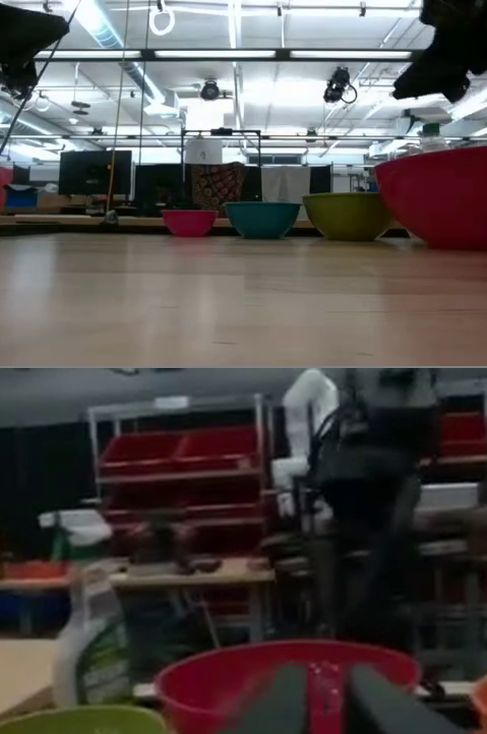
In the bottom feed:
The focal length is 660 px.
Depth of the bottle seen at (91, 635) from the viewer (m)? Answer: about 0.74 metres
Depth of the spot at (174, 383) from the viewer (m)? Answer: about 5.32 metres
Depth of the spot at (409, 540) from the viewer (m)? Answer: about 0.54 metres
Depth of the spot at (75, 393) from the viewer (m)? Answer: about 5.38 metres
